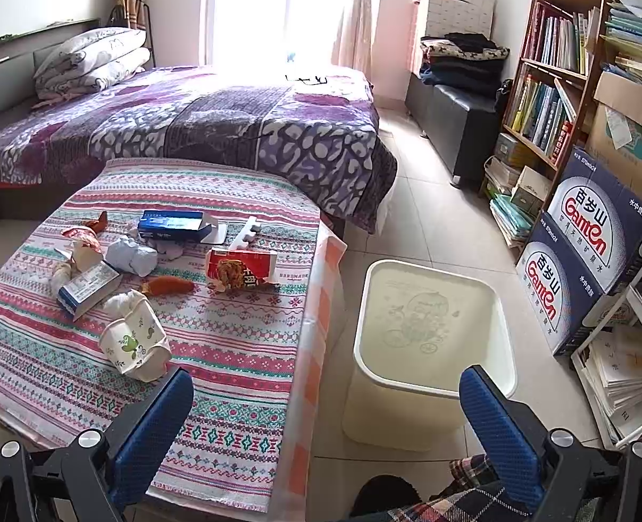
- What depth does the camera see the surface at [152, 226] at?
- 45.4cm
- How far does the crushed paper cup at [135, 342] lie from the point of view of this shot?
- 32.3cm
- Which of the surface at [474, 171] and the bin at [435, 395] is at the greater distance from the camera?
- the surface at [474, 171]
- Need to know if the surface at [391, 106] is further from the camera than the surface at [77, 179]. (yes/no)
- yes
